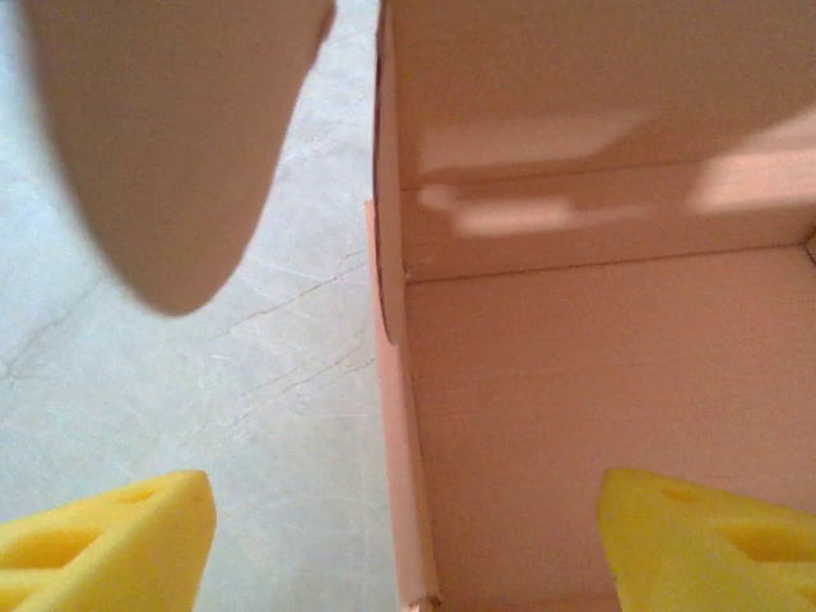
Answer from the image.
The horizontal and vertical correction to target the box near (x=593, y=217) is 5.6 cm to the right and 3.2 cm up.
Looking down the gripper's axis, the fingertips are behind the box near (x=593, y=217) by 7.4 cm.
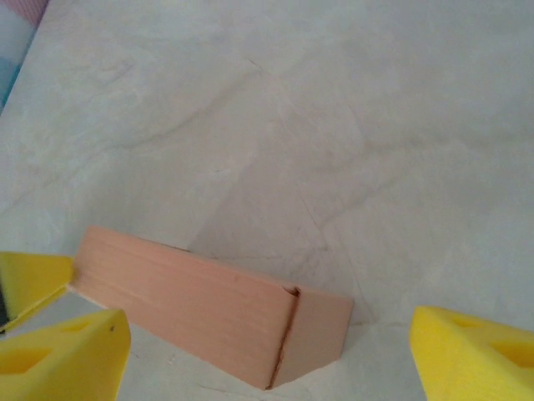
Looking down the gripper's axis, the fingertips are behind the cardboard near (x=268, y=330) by 2.8 cm.
